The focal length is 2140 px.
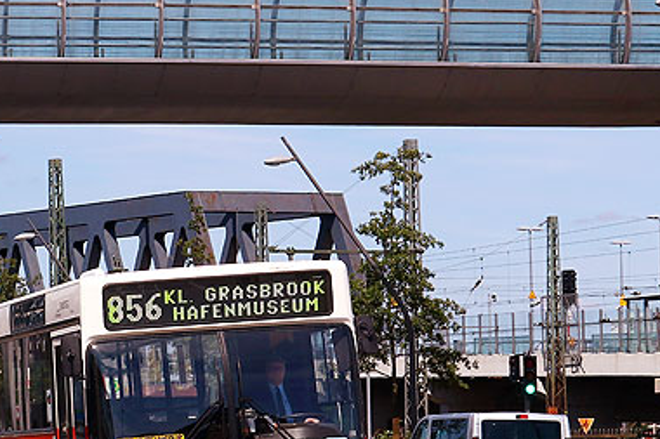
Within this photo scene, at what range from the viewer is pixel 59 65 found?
39.2 meters

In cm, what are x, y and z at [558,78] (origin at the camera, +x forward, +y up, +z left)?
(4225, 273, -442)

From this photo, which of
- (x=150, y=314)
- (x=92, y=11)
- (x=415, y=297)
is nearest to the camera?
(x=150, y=314)

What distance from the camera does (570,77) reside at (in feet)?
139

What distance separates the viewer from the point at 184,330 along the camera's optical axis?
18193mm

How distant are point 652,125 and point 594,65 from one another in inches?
202

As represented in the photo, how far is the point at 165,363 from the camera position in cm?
1811

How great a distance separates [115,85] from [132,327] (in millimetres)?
22257

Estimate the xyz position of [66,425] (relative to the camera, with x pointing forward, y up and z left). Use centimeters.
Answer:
(1841, -179, 227)

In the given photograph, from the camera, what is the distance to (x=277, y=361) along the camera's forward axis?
18.3 meters

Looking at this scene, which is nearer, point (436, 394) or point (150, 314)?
point (150, 314)

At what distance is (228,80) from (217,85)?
0.26 meters

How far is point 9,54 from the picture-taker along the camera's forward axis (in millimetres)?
39139

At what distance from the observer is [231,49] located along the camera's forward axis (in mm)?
40276

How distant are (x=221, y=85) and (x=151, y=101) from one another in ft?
4.79

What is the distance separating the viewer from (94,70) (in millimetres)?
39391

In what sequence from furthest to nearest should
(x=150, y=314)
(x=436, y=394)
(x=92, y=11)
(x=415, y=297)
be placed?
(x=436, y=394)
(x=415, y=297)
(x=92, y=11)
(x=150, y=314)

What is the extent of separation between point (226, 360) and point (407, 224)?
1334 inches

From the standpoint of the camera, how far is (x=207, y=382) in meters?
18.1

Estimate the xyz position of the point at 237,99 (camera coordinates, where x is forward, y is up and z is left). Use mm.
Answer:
(41262, 2305, 1786)

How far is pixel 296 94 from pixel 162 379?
23401 mm

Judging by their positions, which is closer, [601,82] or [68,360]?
[68,360]

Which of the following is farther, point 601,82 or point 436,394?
point 436,394
